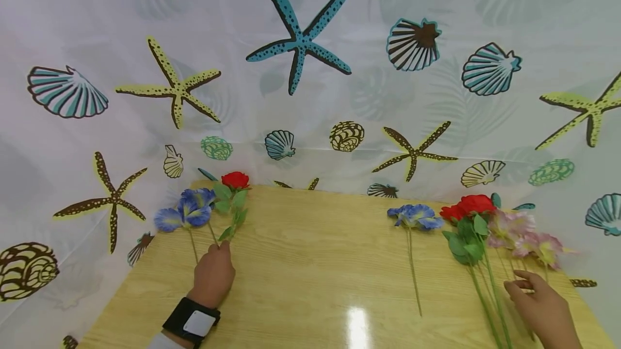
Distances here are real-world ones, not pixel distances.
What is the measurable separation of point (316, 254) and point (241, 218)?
0.707 feet

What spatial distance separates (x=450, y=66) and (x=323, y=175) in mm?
407

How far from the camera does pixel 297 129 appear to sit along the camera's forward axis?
59.0cm

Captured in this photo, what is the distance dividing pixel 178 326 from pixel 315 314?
0.820ft

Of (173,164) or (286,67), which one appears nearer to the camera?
(286,67)

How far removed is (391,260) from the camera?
58.1 cm

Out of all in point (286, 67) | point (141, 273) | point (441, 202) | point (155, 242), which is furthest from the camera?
point (441, 202)

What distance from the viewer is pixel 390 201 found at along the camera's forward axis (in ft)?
2.402

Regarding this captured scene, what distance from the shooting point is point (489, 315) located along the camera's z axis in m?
0.496

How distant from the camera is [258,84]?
20.36 inches

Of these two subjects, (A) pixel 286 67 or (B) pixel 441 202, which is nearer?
(A) pixel 286 67

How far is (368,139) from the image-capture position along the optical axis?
592 mm

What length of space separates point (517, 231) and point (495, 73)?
16.72 inches

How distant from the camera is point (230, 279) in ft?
1.578

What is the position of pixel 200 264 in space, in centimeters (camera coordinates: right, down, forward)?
(-21.2, 19.6, 47.5)

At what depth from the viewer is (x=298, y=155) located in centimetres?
65.5

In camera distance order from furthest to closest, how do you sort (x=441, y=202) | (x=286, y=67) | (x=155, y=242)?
(x=441, y=202)
(x=155, y=242)
(x=286, y=67)

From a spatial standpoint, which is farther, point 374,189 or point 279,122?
point 374,189

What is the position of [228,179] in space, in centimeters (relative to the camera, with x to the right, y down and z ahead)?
(-21.9, 1.6, 66.5)

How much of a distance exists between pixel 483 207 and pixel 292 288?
0.499m

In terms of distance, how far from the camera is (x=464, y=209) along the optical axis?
0.616 metres

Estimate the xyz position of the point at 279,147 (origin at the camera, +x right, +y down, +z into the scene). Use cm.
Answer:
(-7.6, -7.7, 63.7)

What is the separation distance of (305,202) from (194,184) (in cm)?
36.1
